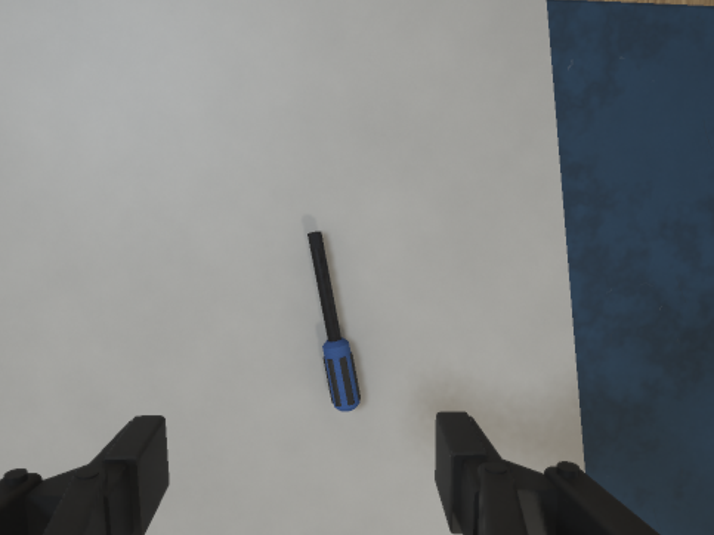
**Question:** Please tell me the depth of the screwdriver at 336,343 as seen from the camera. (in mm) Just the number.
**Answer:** 407

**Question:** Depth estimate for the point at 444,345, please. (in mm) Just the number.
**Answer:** 425

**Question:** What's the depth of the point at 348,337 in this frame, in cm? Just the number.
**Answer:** 42.3

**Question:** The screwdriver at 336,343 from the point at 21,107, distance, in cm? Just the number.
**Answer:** 24.2

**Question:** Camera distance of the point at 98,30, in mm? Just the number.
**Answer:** 392

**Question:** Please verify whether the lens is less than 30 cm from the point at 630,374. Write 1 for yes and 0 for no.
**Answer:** 0

